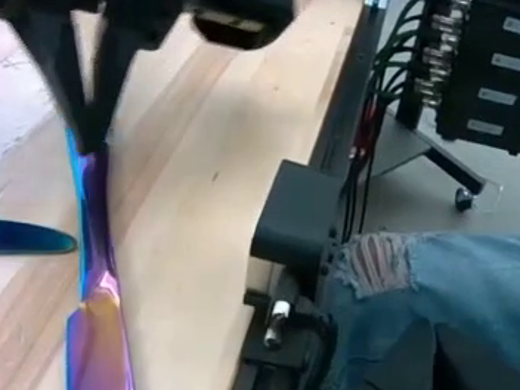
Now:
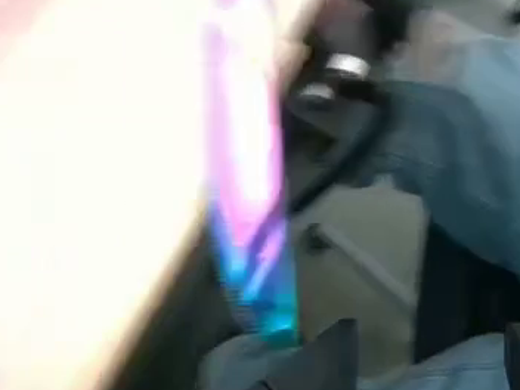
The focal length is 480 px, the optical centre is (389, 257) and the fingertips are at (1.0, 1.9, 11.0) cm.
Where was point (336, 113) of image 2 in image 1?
[286, 348]
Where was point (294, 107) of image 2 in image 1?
[258, 352]
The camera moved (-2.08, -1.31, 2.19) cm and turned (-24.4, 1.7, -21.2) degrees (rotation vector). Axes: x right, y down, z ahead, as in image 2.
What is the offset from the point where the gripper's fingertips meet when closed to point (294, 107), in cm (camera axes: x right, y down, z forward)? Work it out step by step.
Match in image 1: (258, 352)
Lens distortion: small
With the camera's turn undone = (258, 352) rotated by (24.4, -1.7, 21.2) degrees = (251, 89)
Shift in x = 251 - 294 = -43 px
Pixels from centre = 251 - 389 = -138 px
Depth = (focal length × move right - pixels from centre × move ahead) / shift = (480 × (-2.08) - (-138) × 2.19) / (-43) = (-998.4 - (-302.22)) / (-43) = -696.18 / (-43) = 16.2 cm
Right of the camera = (x - centre x) × depth / focal length = (294 - 389) × 16.2 / 480 = -3.2 cm
Down from the camera = (y - centre y) × depth / focal length = (107 - 257) × 16.2 / 480 = -5.1 cm
Offset = (right, down, depth) - fingertips = (-3.2, -5.1, 16.2) - (1.0, 1.9, 11.0) = (-4.2, -7.0, 5.2) cm
Between the fingers? no
